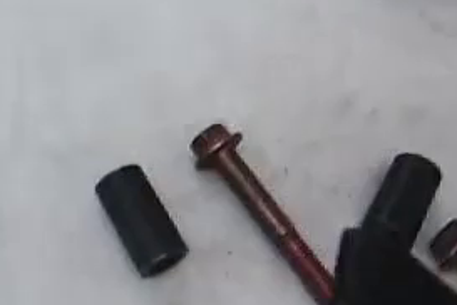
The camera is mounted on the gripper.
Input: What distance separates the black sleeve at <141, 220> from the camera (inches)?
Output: Looking through the camera, the black sleeve at <141, 220> is about 10.5 inches away.
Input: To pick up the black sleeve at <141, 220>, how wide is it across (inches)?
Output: In reality, the black sleeve at <141, 220> is 0.7 inches wide.
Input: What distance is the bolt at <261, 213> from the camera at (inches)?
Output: The bolt at <261, 213> appears at a camera distance of 11.1 inches.
